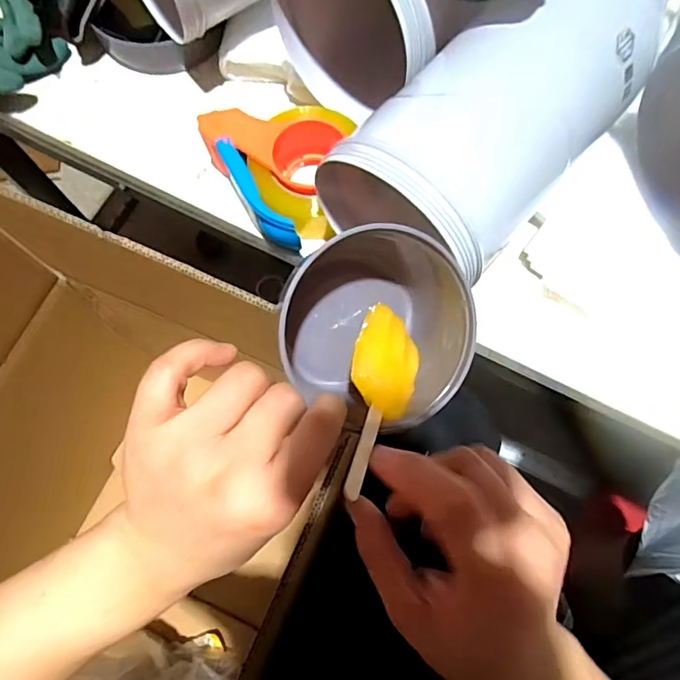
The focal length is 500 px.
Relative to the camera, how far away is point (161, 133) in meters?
0.583

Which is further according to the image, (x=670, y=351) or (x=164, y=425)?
(x=670, y=351)

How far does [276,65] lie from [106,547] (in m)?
0.519

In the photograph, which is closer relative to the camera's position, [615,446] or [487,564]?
[487,564]

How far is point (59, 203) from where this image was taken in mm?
925

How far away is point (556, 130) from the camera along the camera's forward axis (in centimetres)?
39.4

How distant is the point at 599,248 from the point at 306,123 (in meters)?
0.321

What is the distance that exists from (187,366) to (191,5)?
0.414 meters

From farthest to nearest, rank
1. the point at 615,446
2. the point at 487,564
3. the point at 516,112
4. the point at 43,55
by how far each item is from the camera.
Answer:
the point at 615,446 > the point at 43,55 > the point at 516,112 > the point at 487,564

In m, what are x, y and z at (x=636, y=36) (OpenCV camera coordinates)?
(0.230, -0.233, 0.401)

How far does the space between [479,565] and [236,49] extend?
22.66 inches

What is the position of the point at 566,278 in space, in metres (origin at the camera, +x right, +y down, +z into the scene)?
(0.238, -0.061, 0.521)

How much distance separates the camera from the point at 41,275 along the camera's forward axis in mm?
679

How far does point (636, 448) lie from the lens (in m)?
0.763

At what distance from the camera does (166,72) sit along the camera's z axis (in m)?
0.608

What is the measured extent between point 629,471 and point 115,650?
2.872ft

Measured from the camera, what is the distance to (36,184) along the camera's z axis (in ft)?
2.869

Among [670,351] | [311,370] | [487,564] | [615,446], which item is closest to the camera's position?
[487,564]

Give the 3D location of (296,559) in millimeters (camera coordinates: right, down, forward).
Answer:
(-32, 162, 351)

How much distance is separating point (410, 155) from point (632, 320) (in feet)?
0.957

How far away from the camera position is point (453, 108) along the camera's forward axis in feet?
1.319

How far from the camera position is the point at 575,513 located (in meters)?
0.840

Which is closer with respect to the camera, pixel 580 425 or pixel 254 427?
pixel 254 427
